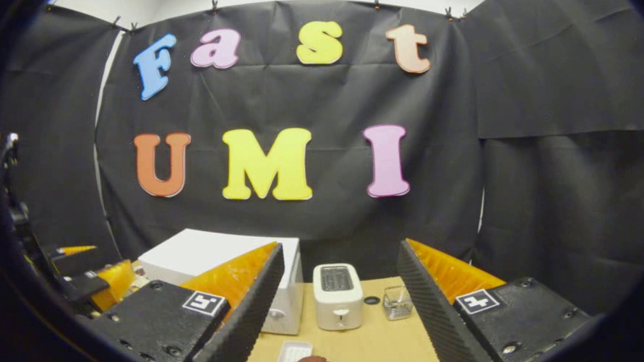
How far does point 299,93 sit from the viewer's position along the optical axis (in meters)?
0.84

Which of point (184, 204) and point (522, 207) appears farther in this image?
point (184, 204)

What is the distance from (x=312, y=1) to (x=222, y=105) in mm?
707

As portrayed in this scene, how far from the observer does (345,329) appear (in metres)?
0.52

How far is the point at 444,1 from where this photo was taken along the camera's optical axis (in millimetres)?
759

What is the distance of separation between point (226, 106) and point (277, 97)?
0.22m

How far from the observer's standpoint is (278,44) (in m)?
0.81

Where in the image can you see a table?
[372,351]

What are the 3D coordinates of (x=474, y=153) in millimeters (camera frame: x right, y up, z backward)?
(639, 113, -814)

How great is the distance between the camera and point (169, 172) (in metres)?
0.79

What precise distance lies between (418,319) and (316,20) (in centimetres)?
134.5

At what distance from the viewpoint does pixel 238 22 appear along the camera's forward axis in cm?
78.0

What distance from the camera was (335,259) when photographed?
90.2 cm

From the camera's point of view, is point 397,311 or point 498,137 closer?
point 397,311

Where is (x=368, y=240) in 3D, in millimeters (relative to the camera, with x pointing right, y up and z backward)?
(186, -275, -895)

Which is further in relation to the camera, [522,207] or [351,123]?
[351,123]

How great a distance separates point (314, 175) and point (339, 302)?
1.746 ft

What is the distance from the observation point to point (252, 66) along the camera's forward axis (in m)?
0.82
